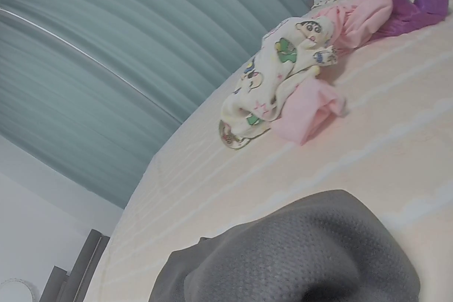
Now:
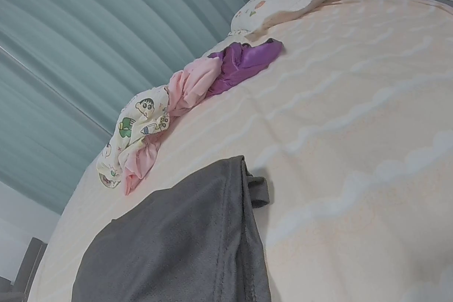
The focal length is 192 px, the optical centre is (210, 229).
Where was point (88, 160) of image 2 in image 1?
[155, 151]
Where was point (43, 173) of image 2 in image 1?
[107, 165]
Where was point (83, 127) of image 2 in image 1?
[151, 116]
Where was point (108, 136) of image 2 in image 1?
[178, 125]
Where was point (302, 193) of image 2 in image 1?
out of view
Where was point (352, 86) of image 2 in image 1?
out of view
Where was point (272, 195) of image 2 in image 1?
out of view
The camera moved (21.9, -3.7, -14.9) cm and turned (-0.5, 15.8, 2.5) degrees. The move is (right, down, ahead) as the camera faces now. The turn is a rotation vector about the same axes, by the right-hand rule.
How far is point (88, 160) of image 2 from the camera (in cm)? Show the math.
In image 1: (155, 151)
Lens distortion: too large to triangulate
Estimated depth ≈ 174.2 cm
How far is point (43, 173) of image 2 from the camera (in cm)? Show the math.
In image 1: (107, 165)
Lens distortion: too large to triangulate
Estimated depth ≈ 175.1 cm
